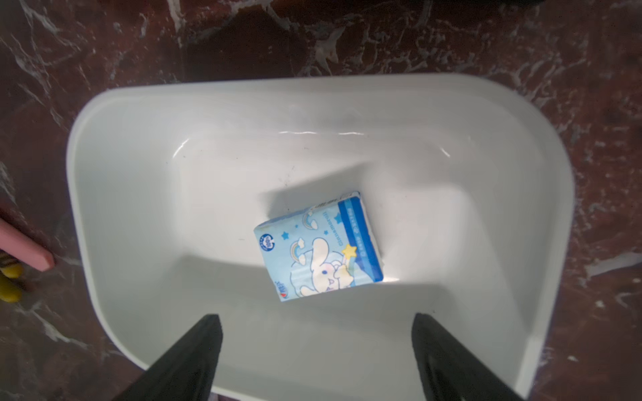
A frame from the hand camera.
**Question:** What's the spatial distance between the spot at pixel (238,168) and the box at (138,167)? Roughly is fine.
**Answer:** 76 millimeters

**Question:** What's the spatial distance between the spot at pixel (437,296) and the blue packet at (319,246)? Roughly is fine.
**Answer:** 94 millimeters

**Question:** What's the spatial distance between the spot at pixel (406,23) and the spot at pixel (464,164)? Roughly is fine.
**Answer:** 89 millimeters

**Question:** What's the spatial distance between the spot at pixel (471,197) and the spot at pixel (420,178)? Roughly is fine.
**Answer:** 34 millimeters

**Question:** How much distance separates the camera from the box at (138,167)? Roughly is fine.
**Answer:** 172 millimeters

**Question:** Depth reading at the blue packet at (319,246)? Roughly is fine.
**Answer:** 139 millimeters

